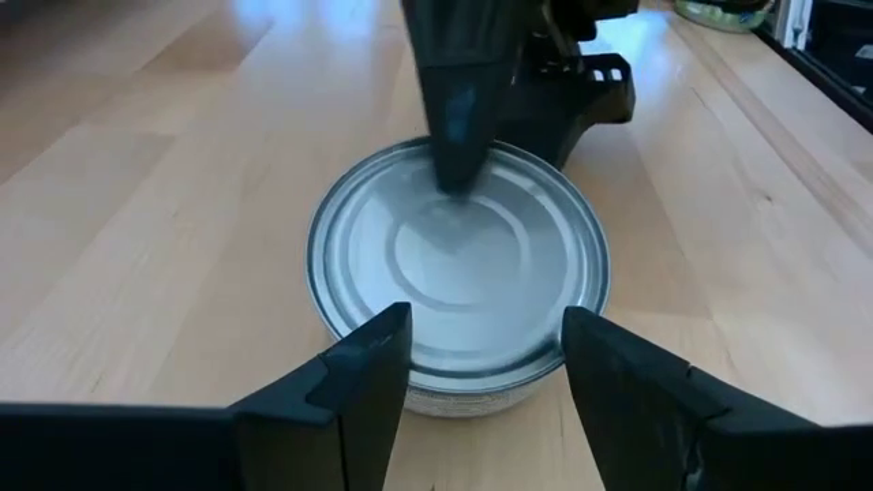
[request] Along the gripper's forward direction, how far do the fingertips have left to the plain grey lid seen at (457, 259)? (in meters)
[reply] approx. 0.018 meters
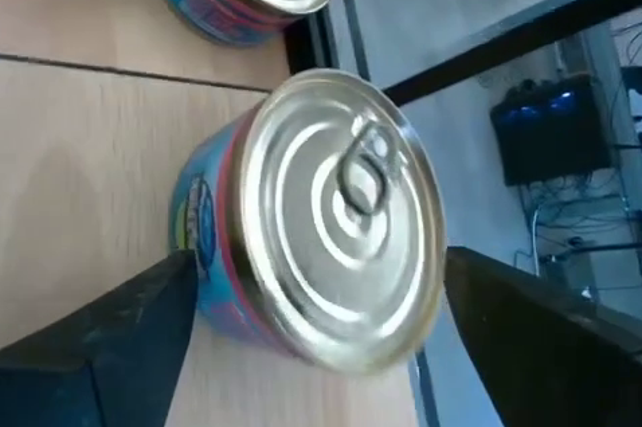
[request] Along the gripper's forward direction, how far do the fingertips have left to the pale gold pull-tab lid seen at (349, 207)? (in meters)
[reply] approx. 0.015 meters
